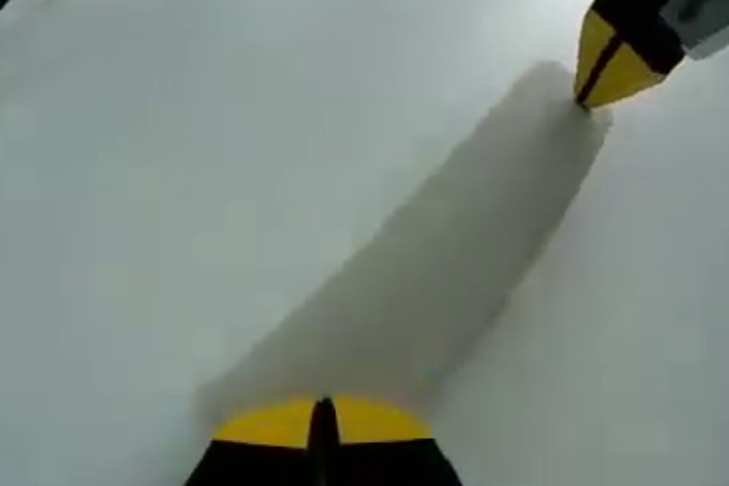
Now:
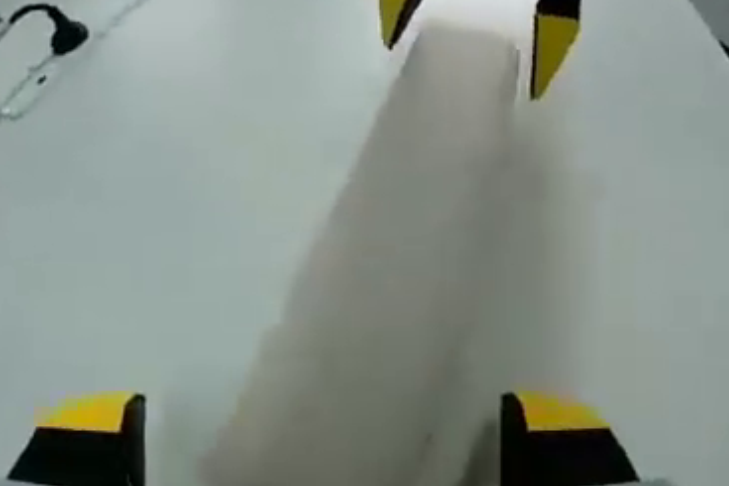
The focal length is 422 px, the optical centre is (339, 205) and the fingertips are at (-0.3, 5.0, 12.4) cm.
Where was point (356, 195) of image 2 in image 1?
[428, 198]
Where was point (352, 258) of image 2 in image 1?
[406, 261]
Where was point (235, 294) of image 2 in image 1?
[285, 247]
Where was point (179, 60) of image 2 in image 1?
out of view
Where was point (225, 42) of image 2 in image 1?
out of view
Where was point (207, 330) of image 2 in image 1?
[247, 271]
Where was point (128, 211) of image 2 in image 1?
[209, 117]
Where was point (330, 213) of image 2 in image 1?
[399, 207]
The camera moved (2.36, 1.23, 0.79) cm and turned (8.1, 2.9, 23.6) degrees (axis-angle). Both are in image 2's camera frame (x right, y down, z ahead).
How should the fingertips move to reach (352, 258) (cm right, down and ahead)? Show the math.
Match in image 1: (406, 261)
Lens distortion: small
With the camera's turn undone = (406, 261) rotated by (-8.1, -2.9, -23.6) degrees = (415, 293)
Disparity in x = 415 - 352 = 63 px
Pixels from centre = 415 - 339 = 76 px
Depth = (focal length · move right - pixels from centre · move ahead) / disparity = (422 · 2.36 - 76 · 0.79) / 63 = (995.92 - 60.04) / 63 = 935.88 / 63 = 14.9 cm
Right of the camera = (x - centre x) · depth / focal length = (352 - 339) · 14.9 / 422 = 0.5 cm
Down from the camera = (y - centre y) · depth / focal length = (258 - 205) · 14.9 / 422 = 1.9 cm
From the fingertips = (right, down, depth) - fingertips = (0.5, 1.9, 14.9) - (-0.3, 5.0, 12.4) = (0.8, -3.1, 2.5) cm
Between the fingers? no
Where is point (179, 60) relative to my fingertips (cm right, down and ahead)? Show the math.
Match in image 1: out of view, so can't triangulate
Estimated depth ≈ 25.7 cm
Right of the camera ≈ -10.7 cm
Down from the camera ≈ -9.8 cm
From the fingertips = (right, down, depth) - fingertips = (-10.7, -9.8, 25.7) - (-0.3, 5.0, 12.4) = (-10.4, -14.8, 13.3) cm
Between the fingers? no
